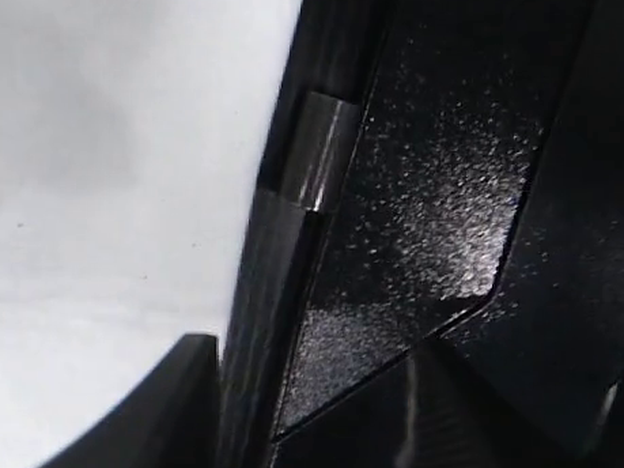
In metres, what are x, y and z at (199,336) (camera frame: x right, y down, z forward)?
(-0.018, 0.017, 0.111)

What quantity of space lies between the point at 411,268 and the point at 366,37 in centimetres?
7.2

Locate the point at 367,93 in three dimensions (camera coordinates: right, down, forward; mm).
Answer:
(16, -41, 193)

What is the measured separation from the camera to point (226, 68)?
18.1 centimetres

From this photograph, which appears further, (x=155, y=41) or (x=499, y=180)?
(x=499, y=180)

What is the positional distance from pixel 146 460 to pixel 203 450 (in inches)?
1.12

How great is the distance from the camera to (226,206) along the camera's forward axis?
7.53 inches

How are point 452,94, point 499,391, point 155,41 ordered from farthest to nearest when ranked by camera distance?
point 499,391
point 452,94
point 155,41

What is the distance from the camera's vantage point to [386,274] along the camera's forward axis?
208 mm

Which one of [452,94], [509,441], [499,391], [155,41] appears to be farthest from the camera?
[499,391]

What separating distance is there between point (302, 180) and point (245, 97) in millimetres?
28

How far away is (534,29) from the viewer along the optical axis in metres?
0.203

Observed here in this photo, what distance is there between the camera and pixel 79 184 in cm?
17.8

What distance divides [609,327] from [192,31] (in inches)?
6.87

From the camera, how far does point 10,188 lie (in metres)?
0.173

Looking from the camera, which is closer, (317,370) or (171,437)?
(171,437)

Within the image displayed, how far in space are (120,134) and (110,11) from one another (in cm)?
3.1

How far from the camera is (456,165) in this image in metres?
0.207

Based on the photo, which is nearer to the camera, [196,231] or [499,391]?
[196,231]

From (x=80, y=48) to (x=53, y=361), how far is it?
0.280 feet

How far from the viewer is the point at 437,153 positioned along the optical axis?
204 millimetres

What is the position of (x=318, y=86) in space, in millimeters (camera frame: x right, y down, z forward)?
(2, -42, 189)

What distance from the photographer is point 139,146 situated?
0.590 ft
